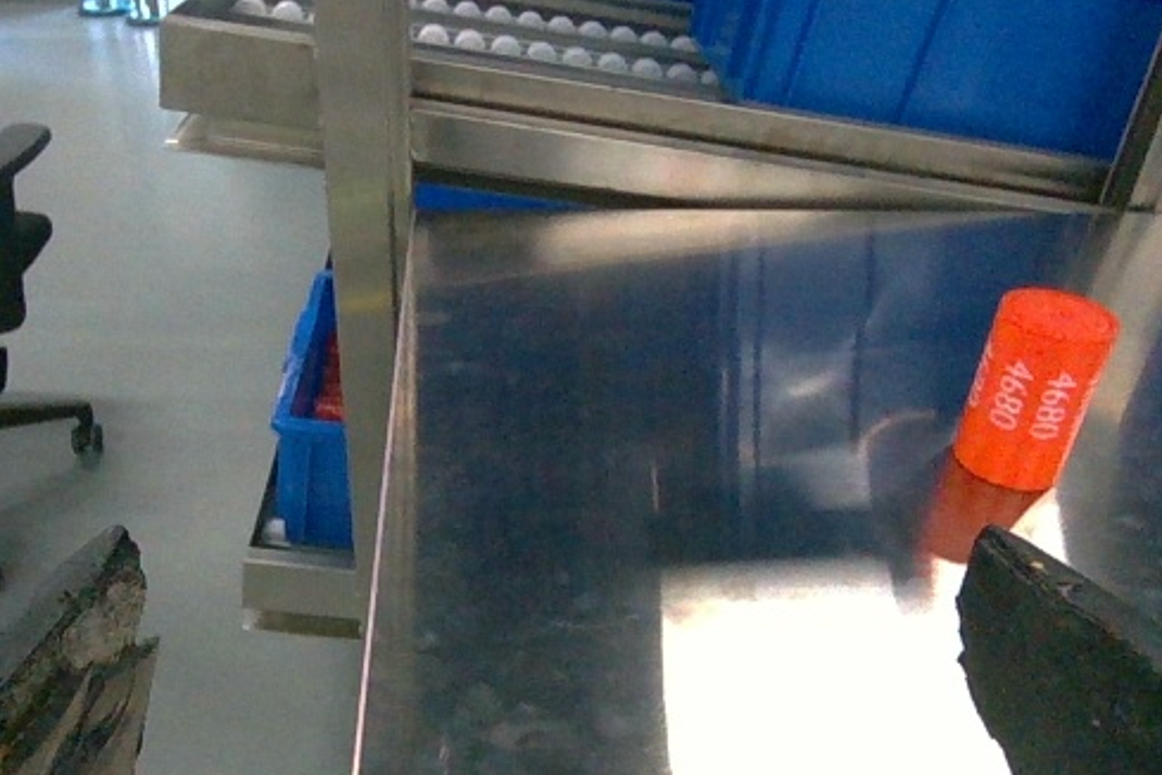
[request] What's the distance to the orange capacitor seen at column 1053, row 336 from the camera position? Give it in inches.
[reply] 16.1 in.
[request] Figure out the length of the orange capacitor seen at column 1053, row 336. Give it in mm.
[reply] 94 mm.
